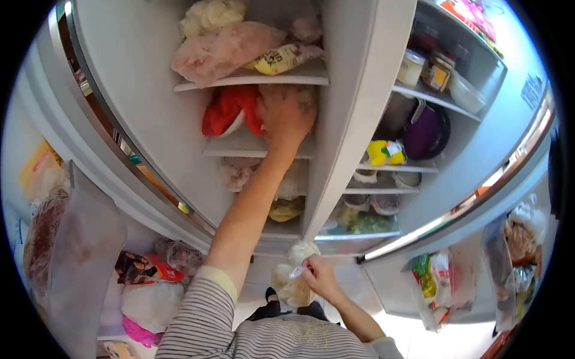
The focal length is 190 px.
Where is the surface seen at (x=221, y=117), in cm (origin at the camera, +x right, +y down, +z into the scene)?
(-15.1, -14.0, 43.0)

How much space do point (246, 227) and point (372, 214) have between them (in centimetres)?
78.2

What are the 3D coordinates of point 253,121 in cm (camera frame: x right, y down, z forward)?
(-6.5, -11.8, 40.4)

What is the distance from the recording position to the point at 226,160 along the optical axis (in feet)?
2.039

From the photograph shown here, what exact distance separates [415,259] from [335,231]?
473mm

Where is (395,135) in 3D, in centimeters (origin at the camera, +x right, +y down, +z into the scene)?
(37.4, -12.3, 51.2)

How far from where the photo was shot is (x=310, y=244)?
468 mm

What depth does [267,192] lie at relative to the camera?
300 millimetres

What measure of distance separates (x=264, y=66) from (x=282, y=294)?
493 millimetres

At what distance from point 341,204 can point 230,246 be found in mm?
773

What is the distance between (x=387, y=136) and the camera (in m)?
0.514

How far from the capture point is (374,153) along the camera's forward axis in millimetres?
478

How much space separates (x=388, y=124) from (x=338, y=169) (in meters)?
0.340

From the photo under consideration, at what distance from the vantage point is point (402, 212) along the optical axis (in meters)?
0.708

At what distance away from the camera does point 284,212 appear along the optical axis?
71.1 centimetres

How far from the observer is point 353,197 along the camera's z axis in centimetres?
83.0

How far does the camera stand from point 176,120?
0.345 meters
